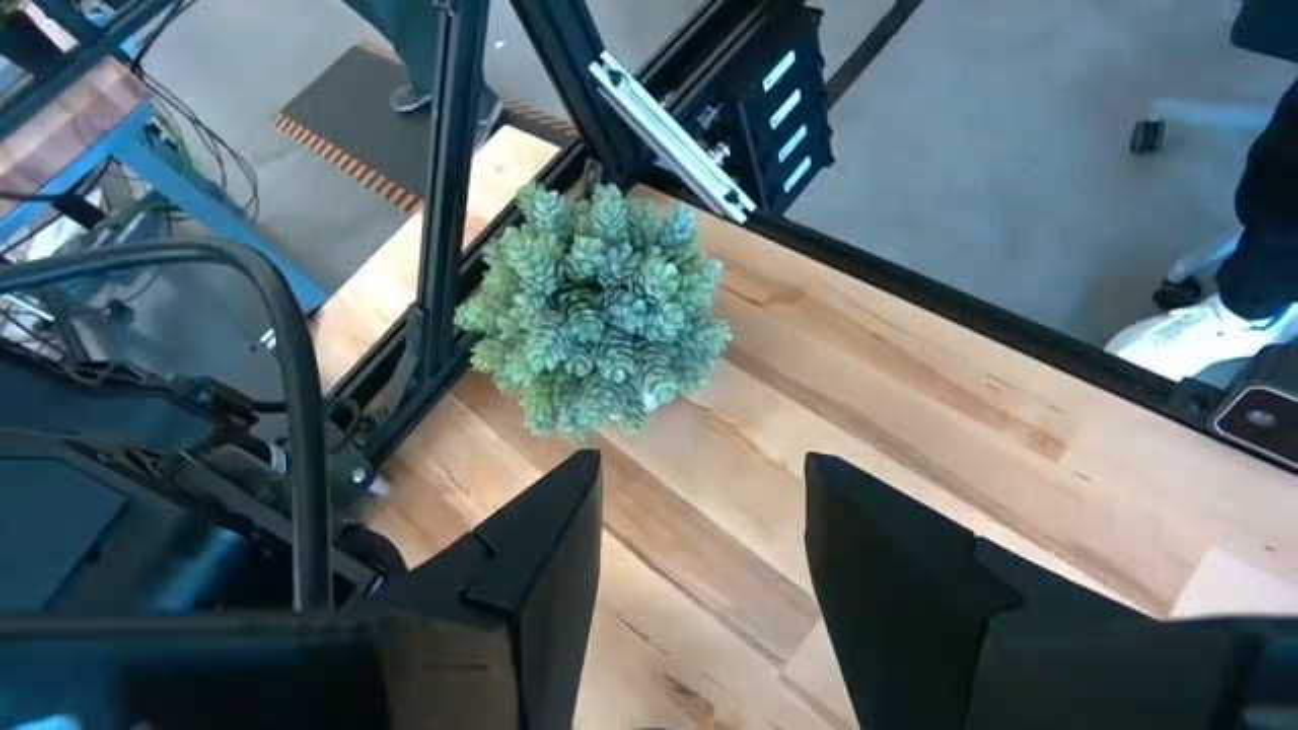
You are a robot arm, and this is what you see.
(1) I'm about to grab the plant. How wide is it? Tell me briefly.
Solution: About 0.135 m.
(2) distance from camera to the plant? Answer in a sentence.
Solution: Its depth is about 0.323 m.
